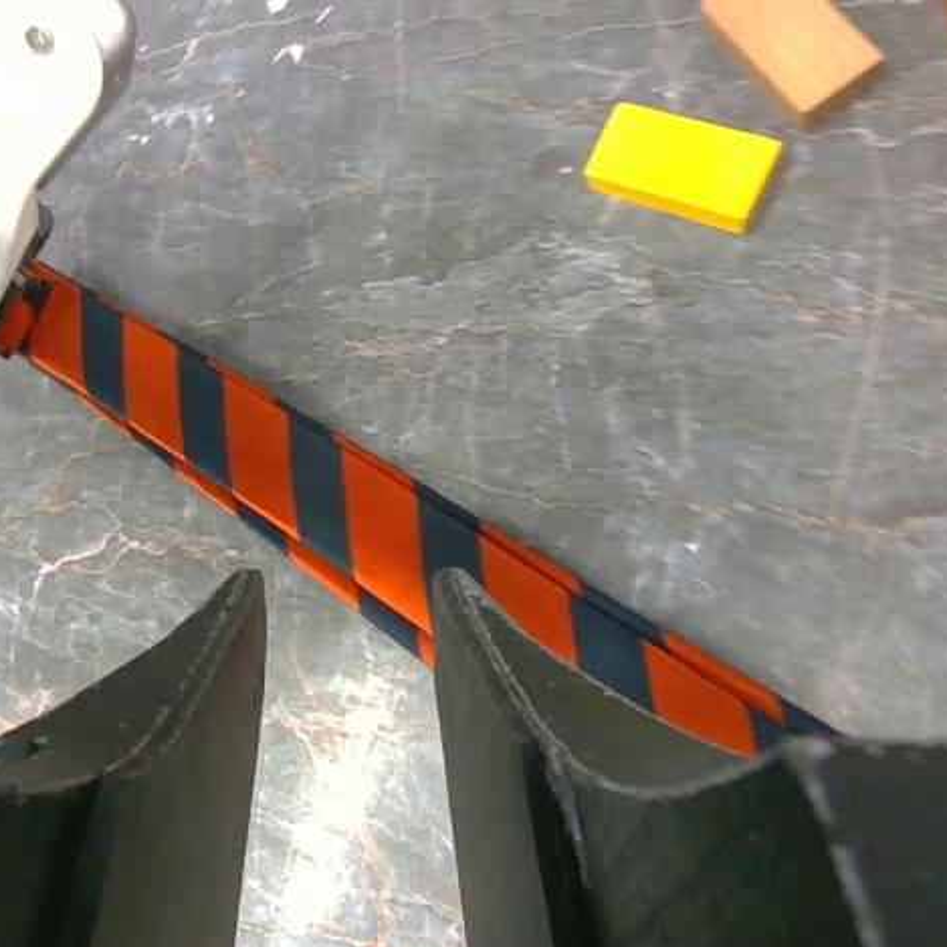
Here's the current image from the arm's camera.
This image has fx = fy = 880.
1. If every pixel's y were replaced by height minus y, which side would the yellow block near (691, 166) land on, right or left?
Right
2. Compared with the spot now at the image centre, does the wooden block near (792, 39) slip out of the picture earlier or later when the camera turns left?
Earlier
